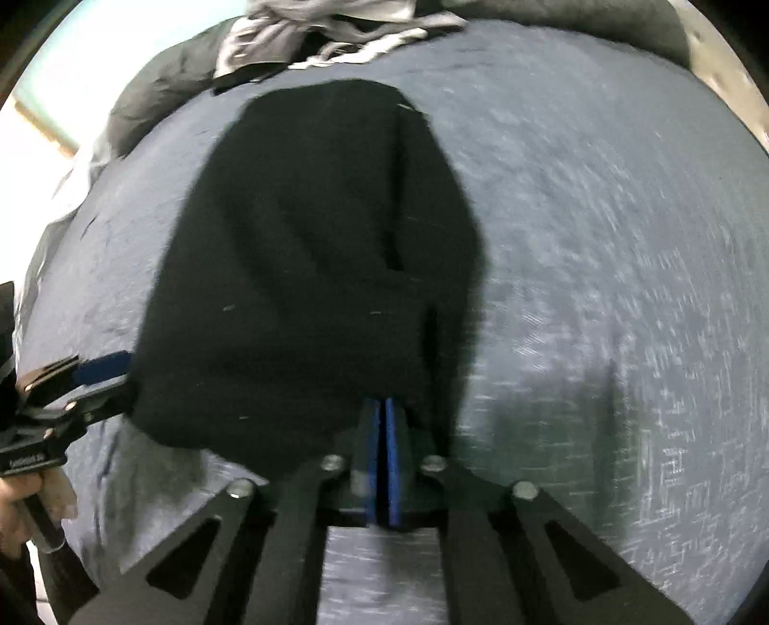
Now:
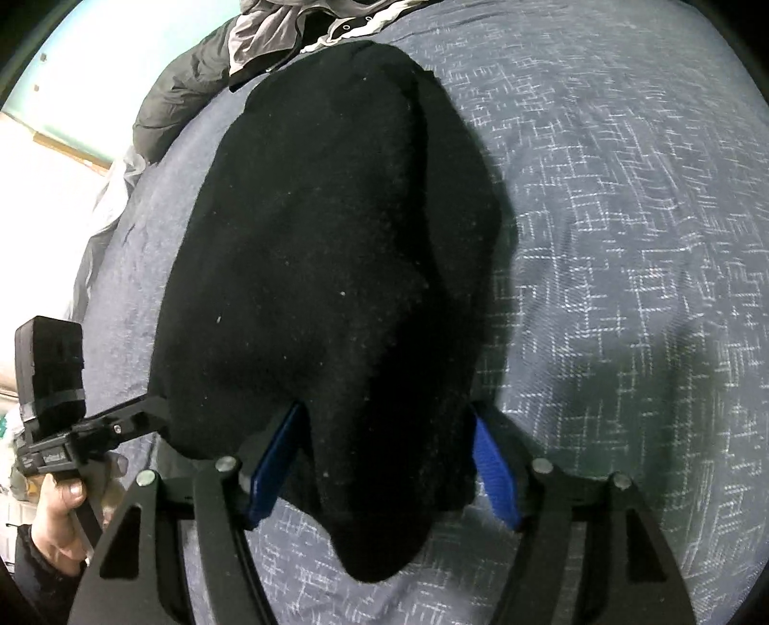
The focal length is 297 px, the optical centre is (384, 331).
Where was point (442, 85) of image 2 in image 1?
[430, 127]
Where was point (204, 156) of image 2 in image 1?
[182, 156]
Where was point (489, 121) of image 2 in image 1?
[468, 166]
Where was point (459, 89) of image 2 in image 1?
[444, 134]
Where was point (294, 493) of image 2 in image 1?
hidden
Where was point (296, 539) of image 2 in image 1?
hidden
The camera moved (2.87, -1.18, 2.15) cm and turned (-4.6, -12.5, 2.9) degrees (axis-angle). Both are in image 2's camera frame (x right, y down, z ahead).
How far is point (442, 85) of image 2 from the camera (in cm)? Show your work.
Same point in image 1: (430, 127)
Lens distortion: too large to triangulate
Depth ≈ 15.6 cm
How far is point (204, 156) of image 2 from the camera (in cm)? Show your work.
Same point in image 1: (182, 156)
Lens distortion: too large to triangulate
Depth ≈ 35.2 cm
